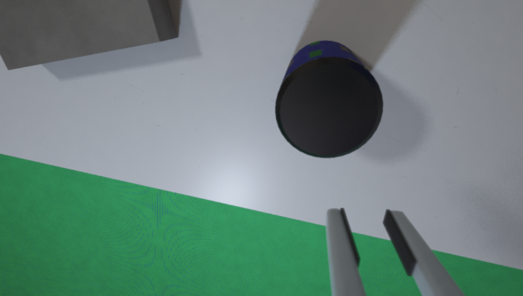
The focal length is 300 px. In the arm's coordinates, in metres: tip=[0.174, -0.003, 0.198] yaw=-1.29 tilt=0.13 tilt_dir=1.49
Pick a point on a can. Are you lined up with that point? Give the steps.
Can: at (328, 101)
Going straight down, the gripper lands at: (339, 118)
Gap right in the image ≈ -0.008 m
Gap up in the image ≈ 0.012 m
Image right, in the arm's axes = (cos(yaw), sin(yaw)) = (cos(-1.29), sin(-1.29)) = (0.277, -0.961)
Image up, in the arm's axes = (-sin(yaw), cos(yaw)) = (0.961, 0.277)
Move = gap right * image right + gap up * image up = -0.008 * (0.277, -0.961) + 0.012 * (0.961, 0.277) = (0.009, 0.011) m
Target = tip + move = (0.174, -0.003) + (0.009, 0.011) = (0.183, 0.008) m
Distance to move = sqrt(0.009^2 + 0.011^2) = 0.014 m
Lined up (within 0.02 m)? 0.014 < 0.02, so yes
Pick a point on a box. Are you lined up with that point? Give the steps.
Box: at (78, 28)
Going straight down, the gripper lands at: (339, 118)
Gap right in the image ≈ -0.238 m
Gap up in the image ≈ 0.046 m
Image right, in the arm's axes = (cos(yaw), sin(yaw)) = (cos(-1.29), sin(-1.29)) = (0.277, -0.961)
Image up, in the arm's axes = (-sin(yaw), cos(yaw)) = (0.961, 0.277)
Move = gap right * image right + gap up * image up = -0.238 * (0.277, -0.961) + 0.046 * (0.961, 0.277) = (-0.022, 0.241) m
Target = tip + move = (0.174, -0.003) + (-0.022, 0.241) = (0.152, 0.238) m
Distance to move = sqrt((-0.022)^2 + 0.241^2) = 0.242 m
Lined up (within 0.02 m)? 0.242 >= 0.02, so no
